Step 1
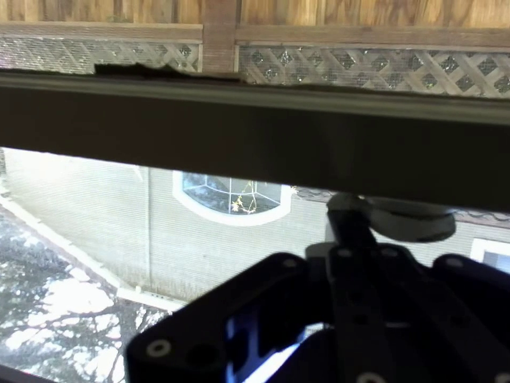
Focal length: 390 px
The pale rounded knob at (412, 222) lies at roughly 0.148 m from the camera.
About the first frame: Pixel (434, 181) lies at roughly 0.124 m from the camera.
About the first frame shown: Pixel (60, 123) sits 0.172 m from the camera.
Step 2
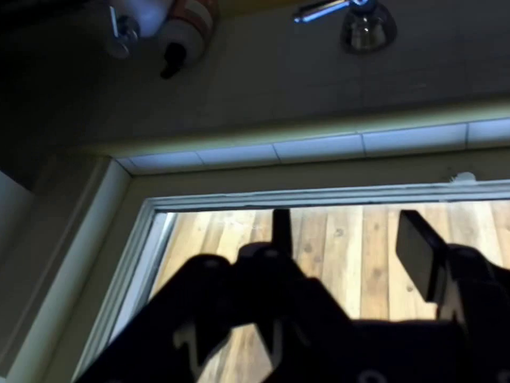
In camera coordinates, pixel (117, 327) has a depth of 0.515 m.
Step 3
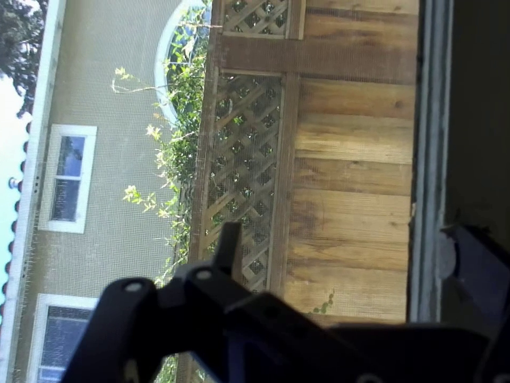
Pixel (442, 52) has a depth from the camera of 0.177 m.
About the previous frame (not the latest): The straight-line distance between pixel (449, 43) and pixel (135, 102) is 0.431 m.
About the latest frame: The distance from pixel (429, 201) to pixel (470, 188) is 0.018 m.
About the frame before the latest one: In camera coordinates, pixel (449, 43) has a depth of 0.437 m.
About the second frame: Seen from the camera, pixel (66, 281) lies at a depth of 0.499 m.
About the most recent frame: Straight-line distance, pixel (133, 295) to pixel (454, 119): 0.148 m.
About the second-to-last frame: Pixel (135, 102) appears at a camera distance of 0.595 m.
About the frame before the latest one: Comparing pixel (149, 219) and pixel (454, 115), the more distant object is pixel (149, 219).
